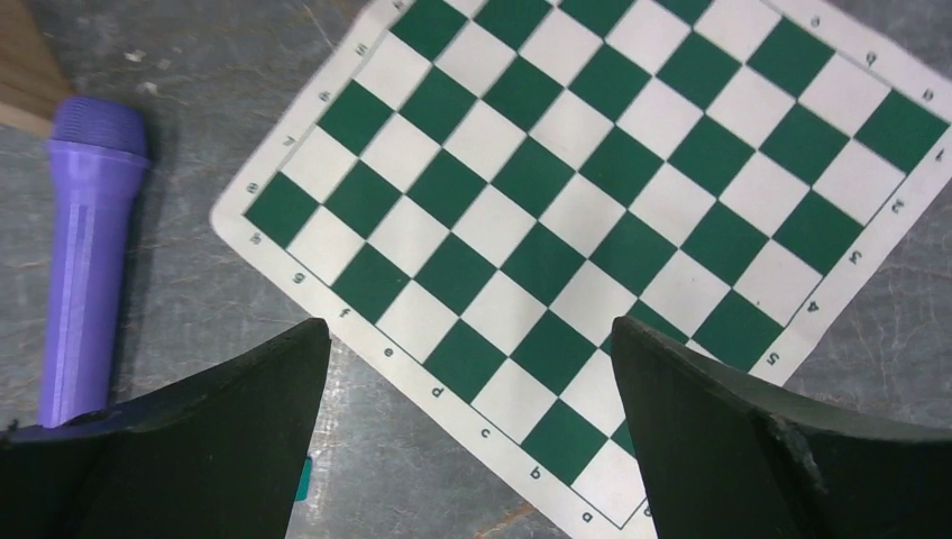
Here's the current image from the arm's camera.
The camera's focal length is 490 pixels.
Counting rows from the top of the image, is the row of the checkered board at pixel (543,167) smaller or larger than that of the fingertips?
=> Smaller
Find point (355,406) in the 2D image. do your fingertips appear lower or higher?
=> Higher
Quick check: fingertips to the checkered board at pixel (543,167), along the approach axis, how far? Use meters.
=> 0.150 m
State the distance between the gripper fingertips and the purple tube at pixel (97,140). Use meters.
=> 0.262 m
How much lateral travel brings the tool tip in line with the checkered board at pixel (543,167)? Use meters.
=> Right: 0.043 m
